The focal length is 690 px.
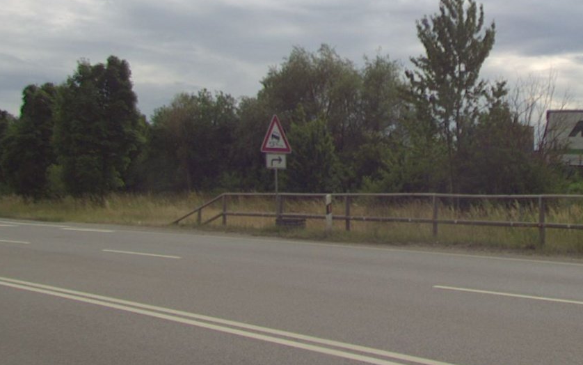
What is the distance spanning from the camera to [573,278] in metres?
10.2

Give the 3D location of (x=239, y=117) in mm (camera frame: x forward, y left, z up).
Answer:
(49085, 3498, 4427)

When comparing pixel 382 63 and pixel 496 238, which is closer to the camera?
pixel 496 238

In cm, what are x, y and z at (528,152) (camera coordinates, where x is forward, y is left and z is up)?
(2561, -903, 111)

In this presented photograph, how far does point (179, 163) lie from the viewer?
50317mm

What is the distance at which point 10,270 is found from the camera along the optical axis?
42.0 feet

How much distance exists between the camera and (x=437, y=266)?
1189cm

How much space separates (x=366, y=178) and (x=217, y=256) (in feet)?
75.5

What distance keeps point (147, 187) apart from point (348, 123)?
17942 mm

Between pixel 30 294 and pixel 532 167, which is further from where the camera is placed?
pixel 532 167

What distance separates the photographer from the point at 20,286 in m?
10.6

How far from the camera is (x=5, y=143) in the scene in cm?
4771

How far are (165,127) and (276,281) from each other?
1716 inches

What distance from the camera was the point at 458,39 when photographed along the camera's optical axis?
2649 cm

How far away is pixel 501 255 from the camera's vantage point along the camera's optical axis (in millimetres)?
13157

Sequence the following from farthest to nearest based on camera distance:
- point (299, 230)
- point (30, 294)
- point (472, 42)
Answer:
point (472, 42) > point (299, 230) > point (30, 294)

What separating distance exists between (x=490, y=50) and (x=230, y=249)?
1596cm

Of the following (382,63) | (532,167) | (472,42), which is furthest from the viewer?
(382,63)

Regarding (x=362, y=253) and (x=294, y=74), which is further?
(x=294, y=74)

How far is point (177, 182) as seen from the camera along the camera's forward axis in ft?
159

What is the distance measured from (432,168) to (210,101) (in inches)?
1016

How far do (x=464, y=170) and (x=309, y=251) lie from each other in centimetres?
1397

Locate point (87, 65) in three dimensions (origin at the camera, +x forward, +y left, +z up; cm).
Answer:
(4049, 1136, 638)
